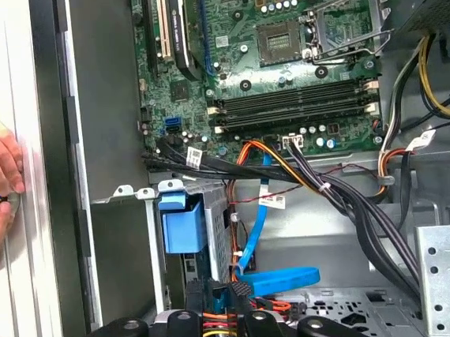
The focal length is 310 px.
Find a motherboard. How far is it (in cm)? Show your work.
Pixel: (243, 61)
Endpoints: (138, 71), (380, 71)
Span in the image = 380 − 138 = 242 px
Actual span ≈ 24.9 cm
Depth = focal length × actual span / span in the image = 310 × 24.9 / 242 = 31.9 cm
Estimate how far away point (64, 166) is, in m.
0.204
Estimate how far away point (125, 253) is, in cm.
29.1
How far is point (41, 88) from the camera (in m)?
0.207
